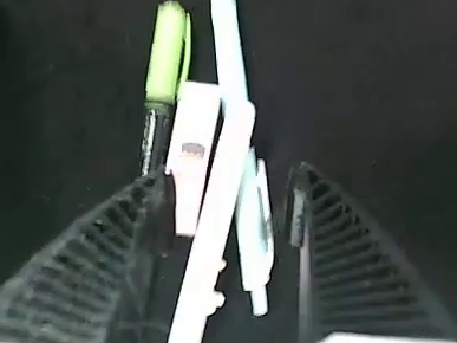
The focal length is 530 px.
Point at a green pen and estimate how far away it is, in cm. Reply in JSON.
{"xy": [170, 45], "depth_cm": 22.8}
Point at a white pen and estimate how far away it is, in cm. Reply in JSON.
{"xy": [252, 207], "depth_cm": 22.0}
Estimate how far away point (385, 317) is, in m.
0.087
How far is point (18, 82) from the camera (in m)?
0.233
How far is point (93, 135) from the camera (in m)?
0.229
